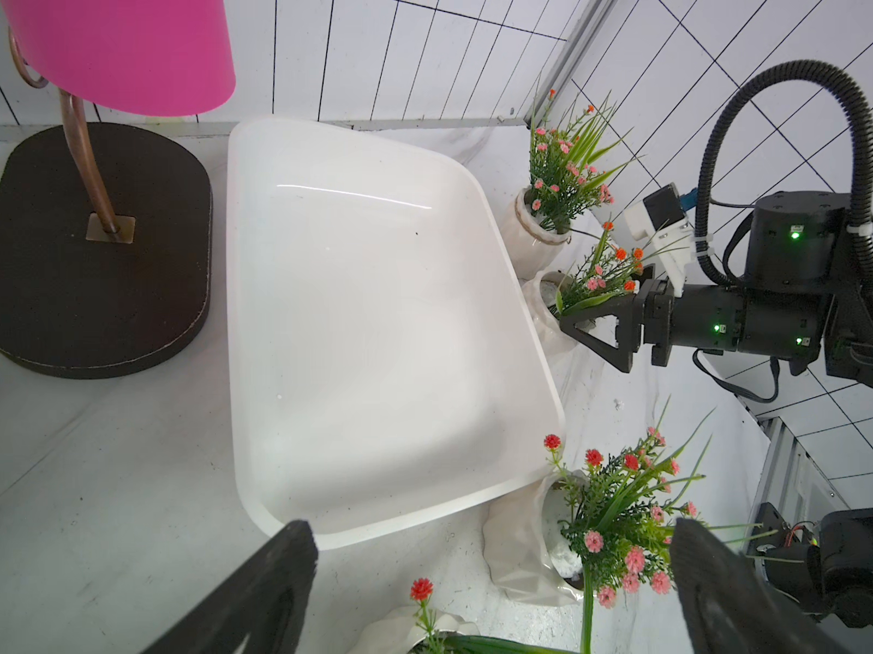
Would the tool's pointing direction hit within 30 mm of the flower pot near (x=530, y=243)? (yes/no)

No.

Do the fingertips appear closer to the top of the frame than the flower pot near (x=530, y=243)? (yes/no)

No.

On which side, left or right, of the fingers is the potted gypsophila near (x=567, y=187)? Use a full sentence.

Measured against the claw, the potted gypsophila near (x=567, y=187) lies right.

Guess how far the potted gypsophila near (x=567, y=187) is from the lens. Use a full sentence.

As far as I can tell, the potted gypsophila near (x=567, y=187) is 438 mm from the camera.

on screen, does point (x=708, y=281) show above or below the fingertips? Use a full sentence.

Point (x=708, y=281) appears above the fingertips in the 2D image.

